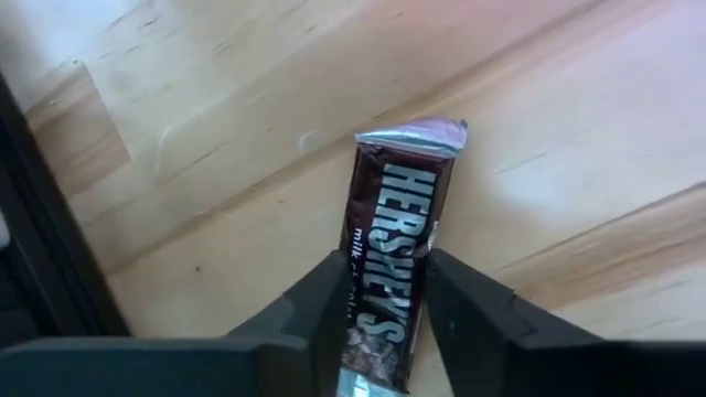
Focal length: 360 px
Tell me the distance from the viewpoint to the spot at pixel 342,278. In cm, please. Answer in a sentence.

From the lens, the spot at pixel 342,278 is about 8.6 centimetres away.

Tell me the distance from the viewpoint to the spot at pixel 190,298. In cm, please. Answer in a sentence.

From the lens, the spot at pixel 190,298 is about 12.4 centimetres away.

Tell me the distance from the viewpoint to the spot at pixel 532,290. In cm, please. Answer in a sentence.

From the lens, the spot at pixel 532,290 is about 9.8 centimetres away.

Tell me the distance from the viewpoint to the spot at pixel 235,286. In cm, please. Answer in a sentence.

From the lens, the spot at pixel 235,286 is about 11.9 centimetres away.

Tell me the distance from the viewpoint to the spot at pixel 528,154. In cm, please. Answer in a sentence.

From the lens, the spot at pixel 528,154 is about 9.5 centimetres away.

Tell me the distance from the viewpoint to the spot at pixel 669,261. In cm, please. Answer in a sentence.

From the lens, the spot at pixel 669,261 is about 9.0 centimetres away.

